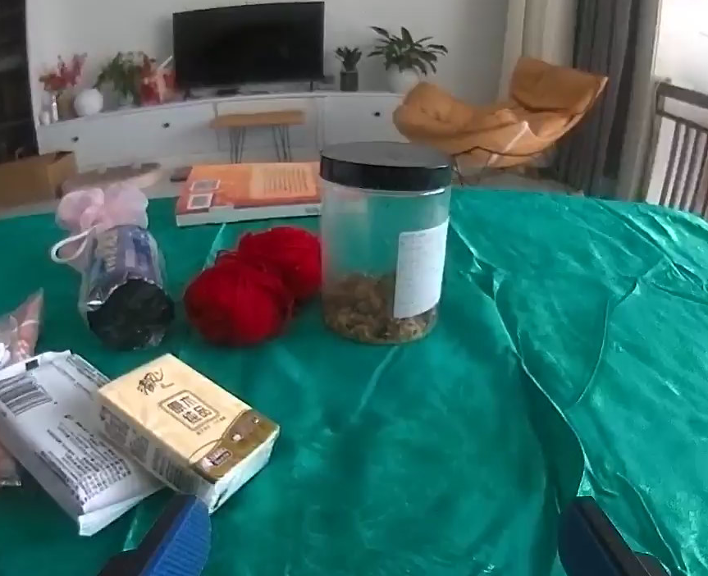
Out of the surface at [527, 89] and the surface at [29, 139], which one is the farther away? the surface at [29, 139]
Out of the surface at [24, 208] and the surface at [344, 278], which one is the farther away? the surface at [24, 208]
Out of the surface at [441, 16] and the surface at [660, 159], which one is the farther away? the surface at [441, 16]
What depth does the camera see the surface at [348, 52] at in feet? 8.8 ft
